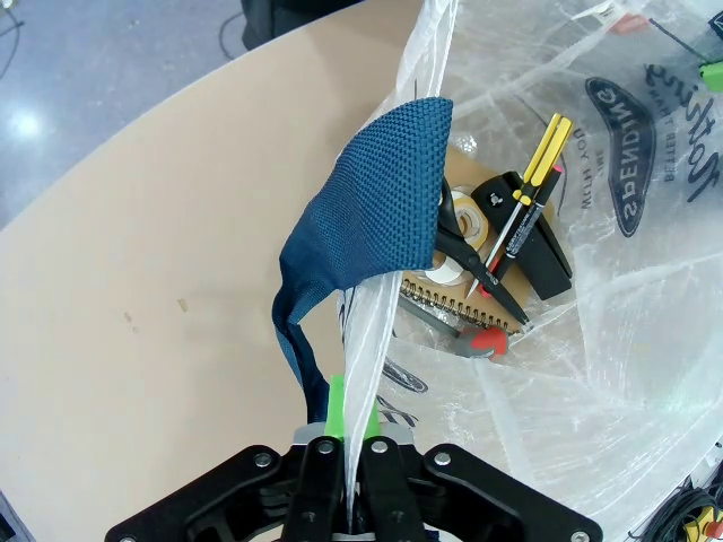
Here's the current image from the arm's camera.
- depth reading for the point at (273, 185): 14.4 inches
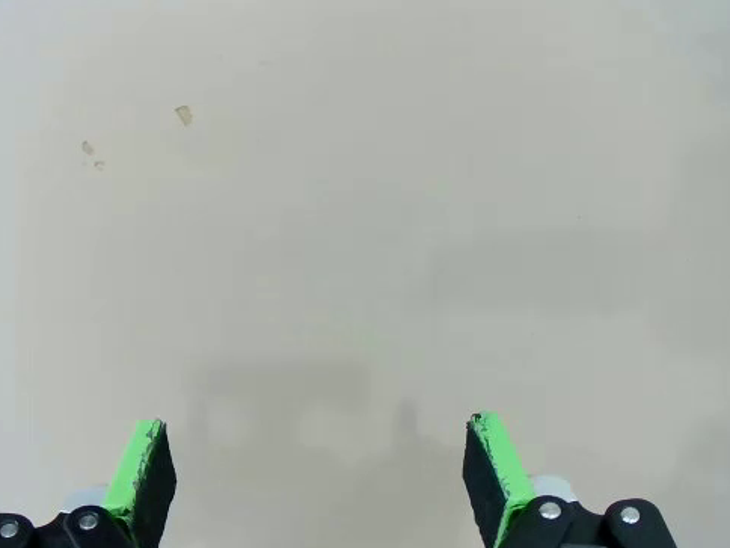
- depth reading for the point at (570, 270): 10.0 inches
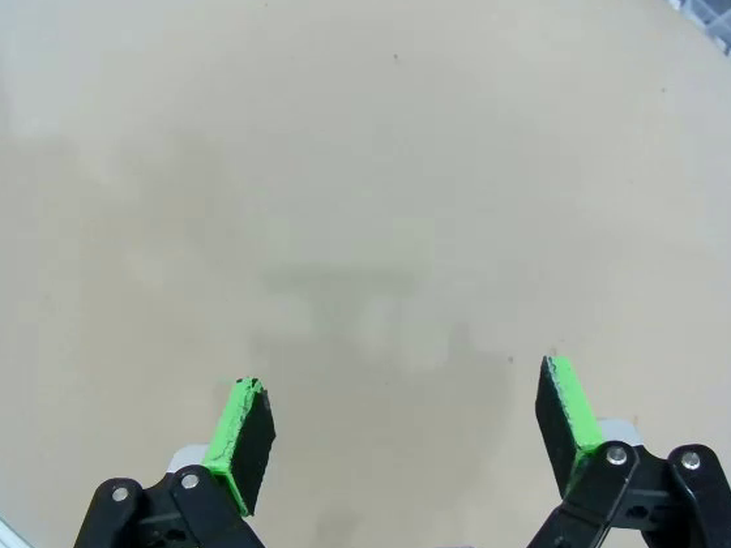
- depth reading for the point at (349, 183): 10.7 inches
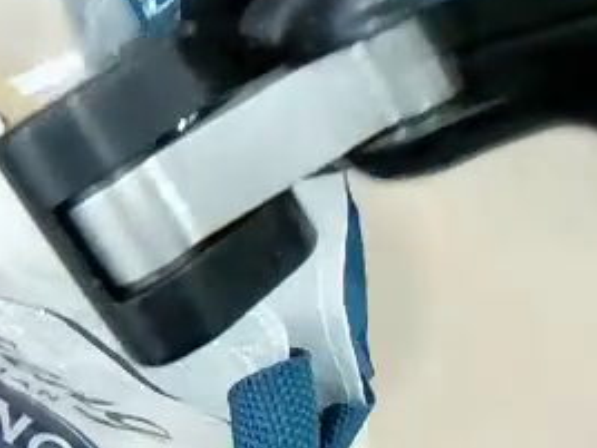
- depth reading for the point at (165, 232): 3.1 inches
